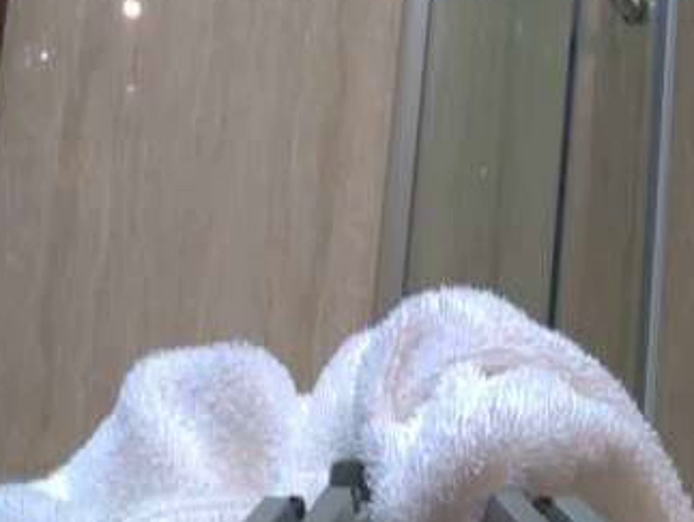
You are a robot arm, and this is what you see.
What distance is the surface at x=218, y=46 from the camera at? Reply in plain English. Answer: The depth is 36.1 inches.
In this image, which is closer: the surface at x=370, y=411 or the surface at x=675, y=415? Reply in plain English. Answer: The surface at x=370, y=411, it seems.
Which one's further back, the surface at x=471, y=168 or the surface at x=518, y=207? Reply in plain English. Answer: The surface at x=471, y=168 is farther.
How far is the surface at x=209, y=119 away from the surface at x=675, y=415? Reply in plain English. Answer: That's roughly 31.4 inches.
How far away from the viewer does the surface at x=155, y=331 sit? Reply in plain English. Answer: Roughly 34.7 inches from the viewpoint.
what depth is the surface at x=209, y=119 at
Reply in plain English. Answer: 35.8 inches or so.
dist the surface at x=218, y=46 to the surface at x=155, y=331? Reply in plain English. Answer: ~11.2 inches
